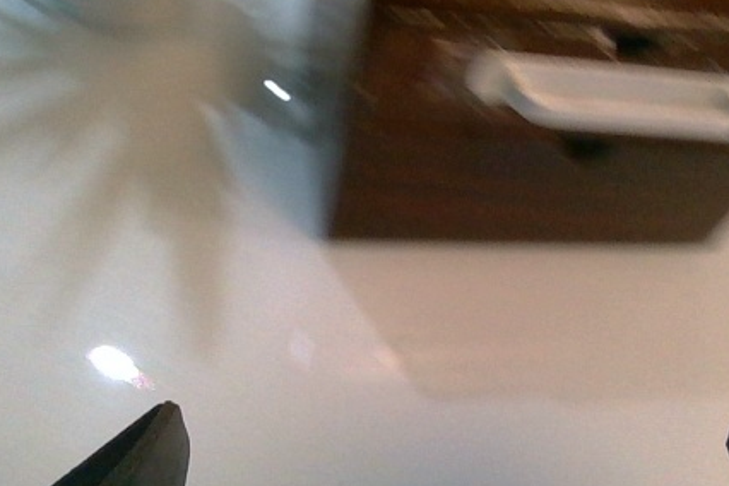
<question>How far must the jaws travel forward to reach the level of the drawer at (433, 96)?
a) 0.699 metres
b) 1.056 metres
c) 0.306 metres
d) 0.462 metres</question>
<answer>c</answer>
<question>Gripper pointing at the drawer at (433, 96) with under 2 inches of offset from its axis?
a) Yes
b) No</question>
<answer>a</answer>
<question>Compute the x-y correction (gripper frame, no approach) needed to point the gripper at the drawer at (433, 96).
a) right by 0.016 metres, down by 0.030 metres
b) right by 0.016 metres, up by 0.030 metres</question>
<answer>a</answer>
